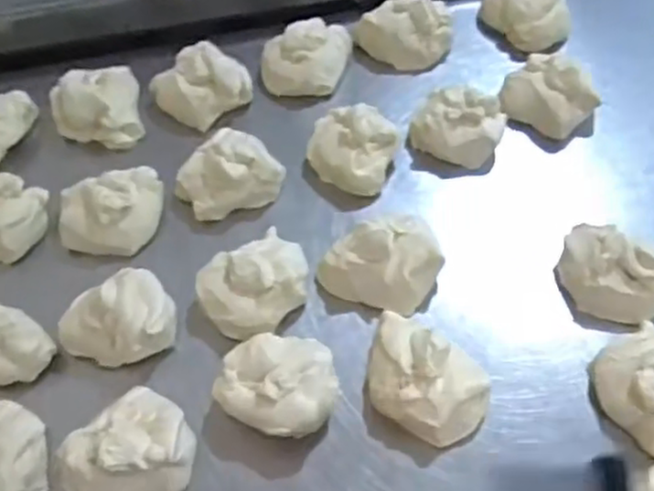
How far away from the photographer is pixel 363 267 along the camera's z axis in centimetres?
70.0

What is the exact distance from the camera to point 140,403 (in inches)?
24.55

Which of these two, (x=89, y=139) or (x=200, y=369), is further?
(x=89, y=139)

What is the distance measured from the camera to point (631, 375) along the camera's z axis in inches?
24.08

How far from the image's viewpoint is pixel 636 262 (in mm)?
671

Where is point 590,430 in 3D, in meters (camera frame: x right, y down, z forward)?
(0.235, 0.165, 0.633)

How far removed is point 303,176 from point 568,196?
0.29m

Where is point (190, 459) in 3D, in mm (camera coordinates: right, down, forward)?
(-118, 186, 615)

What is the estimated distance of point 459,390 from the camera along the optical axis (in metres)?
0.61

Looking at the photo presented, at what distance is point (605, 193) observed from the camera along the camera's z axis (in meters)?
0.79

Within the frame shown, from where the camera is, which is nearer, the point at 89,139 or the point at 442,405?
the point at 442,405

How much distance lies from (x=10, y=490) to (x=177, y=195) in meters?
0.34

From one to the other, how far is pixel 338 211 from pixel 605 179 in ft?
0.98

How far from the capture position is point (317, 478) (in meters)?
0.61

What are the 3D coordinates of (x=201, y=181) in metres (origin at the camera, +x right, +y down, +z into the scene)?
(-0.134, -0.068, 0.768)

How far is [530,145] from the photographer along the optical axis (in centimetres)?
82.8

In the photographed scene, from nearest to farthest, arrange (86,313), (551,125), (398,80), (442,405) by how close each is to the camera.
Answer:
1. (442,405)
2. (86,313)
3. (551,125)
4. (398,80)

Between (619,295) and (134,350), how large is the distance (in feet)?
1.50

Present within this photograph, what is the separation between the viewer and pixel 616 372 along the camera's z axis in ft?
2.05

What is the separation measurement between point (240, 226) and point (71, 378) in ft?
0.77

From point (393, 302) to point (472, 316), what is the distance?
8.4 centimetres

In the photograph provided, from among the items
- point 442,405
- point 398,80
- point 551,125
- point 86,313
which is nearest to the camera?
point 442,405

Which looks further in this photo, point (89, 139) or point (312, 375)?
point (89, 139)
